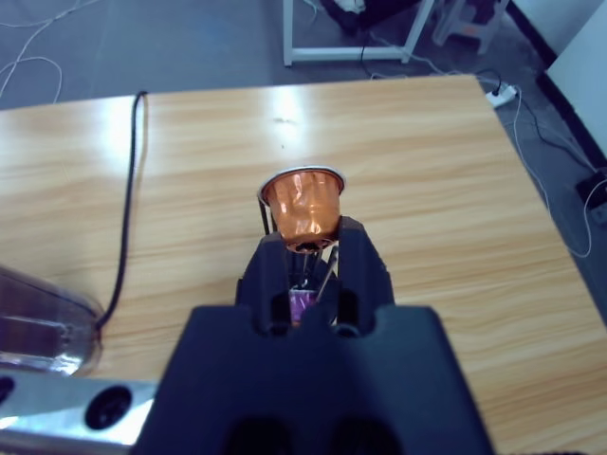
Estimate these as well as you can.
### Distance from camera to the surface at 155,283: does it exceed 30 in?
No

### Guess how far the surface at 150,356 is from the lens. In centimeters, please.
30.5

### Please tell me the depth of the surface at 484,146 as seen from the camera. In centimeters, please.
45.0

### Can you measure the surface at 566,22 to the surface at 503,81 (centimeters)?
50.7

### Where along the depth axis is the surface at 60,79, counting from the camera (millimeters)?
1419

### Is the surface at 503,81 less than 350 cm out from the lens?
Yes

